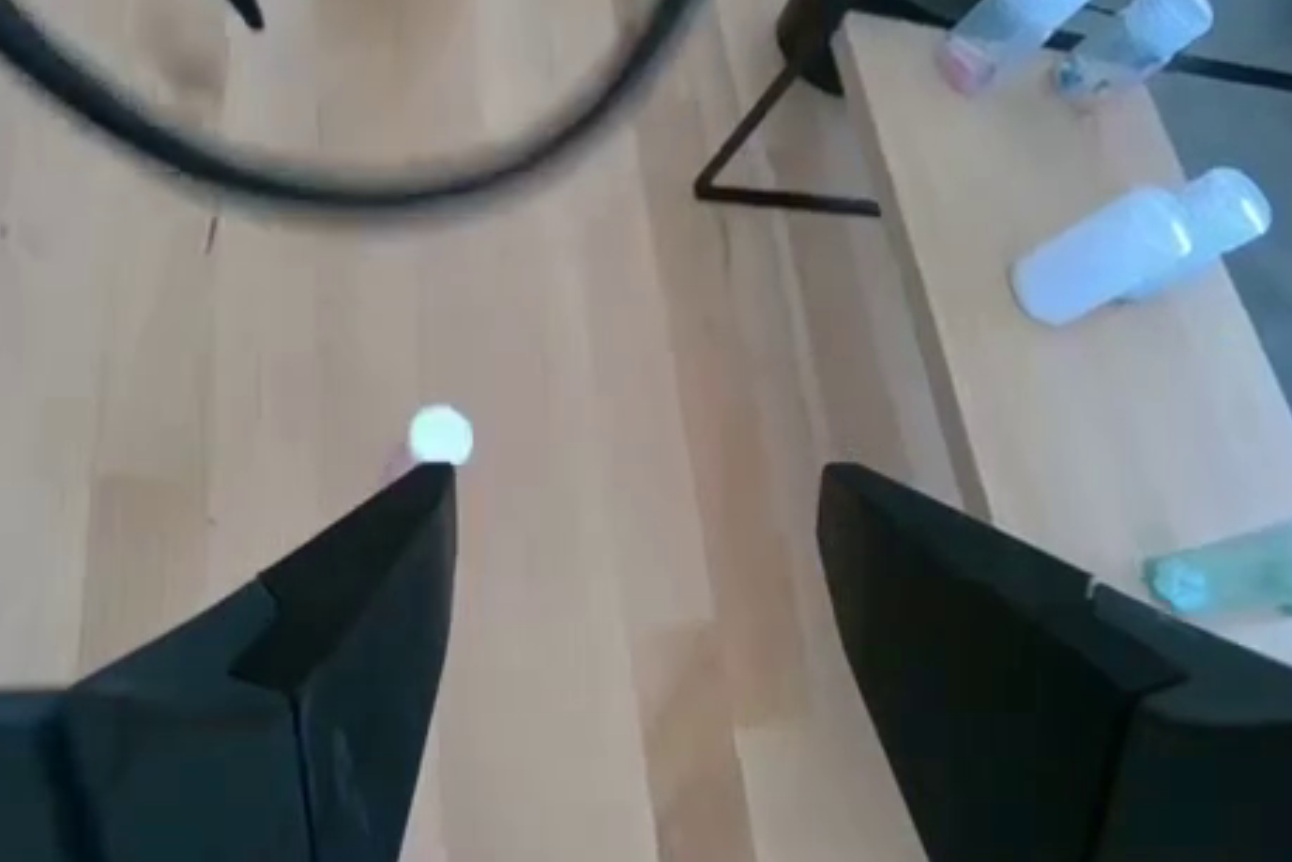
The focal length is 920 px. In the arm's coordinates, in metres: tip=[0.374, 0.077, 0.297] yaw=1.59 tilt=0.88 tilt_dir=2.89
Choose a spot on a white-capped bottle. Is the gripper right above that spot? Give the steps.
White-capped bottle: pixel (1124, 246)
Going straight down, the gripper lands at: (339, 731)
Offset right in the image ≈ 0.261 m
Offset up in the image ≈ 0.165 m
Image right, in the arm's axes = (cos(yaw), sin(yaw)) = (cos(1.59), sin(1.59)) = (-0.019, 1.000)
Image up, in the arm's axes = (-sin(yaw), cos(yaw)) = (-1.000, -0.019)
Move = offset right · image right + offset up · image up = 0.261 · (-0.019, 1.000) + 0.165 · (-1.000, -0.019) = (-0.170, 0.258) m
Target = tip + move = (0.374, 0.077) + (-0.170, 0.258) = (0.204, 0.335) m
Length of the move = √((-0.170)² + 0.258²) = 0.309 m
Lined up (within 0.02 m)? 0.309 ≥ 0.02, so no
